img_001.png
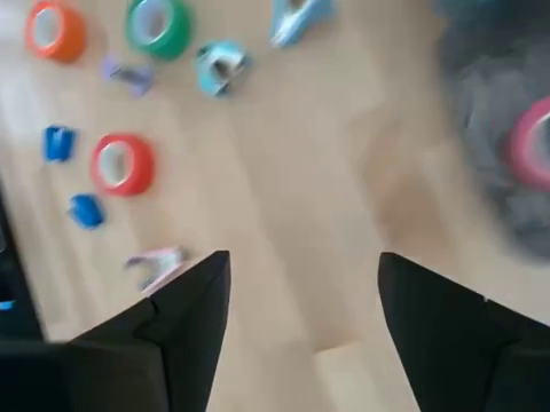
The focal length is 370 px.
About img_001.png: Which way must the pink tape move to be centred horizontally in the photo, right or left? left
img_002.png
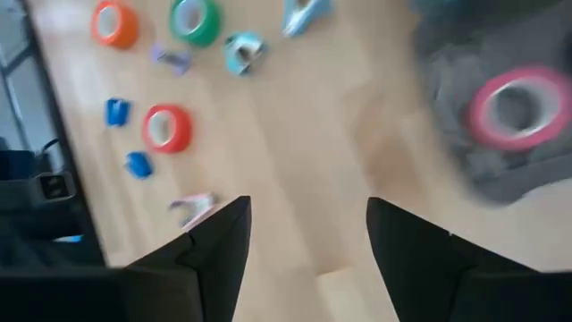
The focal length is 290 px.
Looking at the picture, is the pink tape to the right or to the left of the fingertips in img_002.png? right
